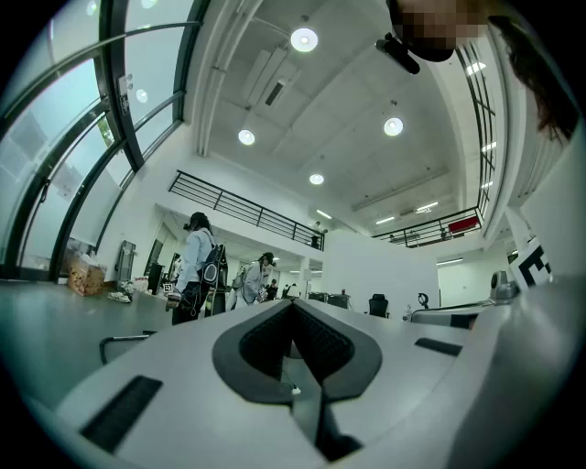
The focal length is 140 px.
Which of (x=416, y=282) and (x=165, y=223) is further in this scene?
(x=165, y=223)

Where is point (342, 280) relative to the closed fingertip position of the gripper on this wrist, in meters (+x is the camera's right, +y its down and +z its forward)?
(1.840, 1.774, 4.687)

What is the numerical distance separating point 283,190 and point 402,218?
22.975 ft

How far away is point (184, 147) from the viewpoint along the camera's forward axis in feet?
11.827

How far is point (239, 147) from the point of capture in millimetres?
5022

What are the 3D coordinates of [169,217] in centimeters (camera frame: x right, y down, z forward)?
(-476.9, -53.8, 432.8)

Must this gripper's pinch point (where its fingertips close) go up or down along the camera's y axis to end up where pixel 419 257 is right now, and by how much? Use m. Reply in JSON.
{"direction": "down", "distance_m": 0.700}

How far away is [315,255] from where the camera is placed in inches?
250.56

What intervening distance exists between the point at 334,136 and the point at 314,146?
89.4cm

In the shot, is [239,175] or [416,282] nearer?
[416,282]

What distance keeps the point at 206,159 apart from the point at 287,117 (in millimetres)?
3535

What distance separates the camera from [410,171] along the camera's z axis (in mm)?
4764

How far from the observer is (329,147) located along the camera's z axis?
4.899m

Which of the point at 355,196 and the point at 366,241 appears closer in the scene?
the point at 366,241

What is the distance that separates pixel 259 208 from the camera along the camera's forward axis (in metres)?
5.535

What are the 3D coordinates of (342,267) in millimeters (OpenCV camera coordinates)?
(1911, 1364, 5036)

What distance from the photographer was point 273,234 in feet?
17.988

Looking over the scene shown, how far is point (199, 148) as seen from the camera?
4.384 metres

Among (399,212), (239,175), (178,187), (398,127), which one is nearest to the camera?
(398,127)

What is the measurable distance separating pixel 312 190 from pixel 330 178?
3.712 ft

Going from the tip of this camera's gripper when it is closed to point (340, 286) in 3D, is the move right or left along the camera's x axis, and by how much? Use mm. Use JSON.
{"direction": "right", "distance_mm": 1747}

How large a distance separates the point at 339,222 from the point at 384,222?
120.86 inches

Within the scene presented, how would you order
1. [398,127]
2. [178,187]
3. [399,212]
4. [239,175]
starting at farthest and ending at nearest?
[399,212], [239,175], [178,187], [398,127]

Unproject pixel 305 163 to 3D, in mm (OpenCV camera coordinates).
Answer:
(558, -3043, 5820)

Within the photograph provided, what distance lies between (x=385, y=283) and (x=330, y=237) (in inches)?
123.04

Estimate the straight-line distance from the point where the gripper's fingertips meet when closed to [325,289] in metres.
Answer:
5.778

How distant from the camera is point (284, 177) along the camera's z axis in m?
6.167
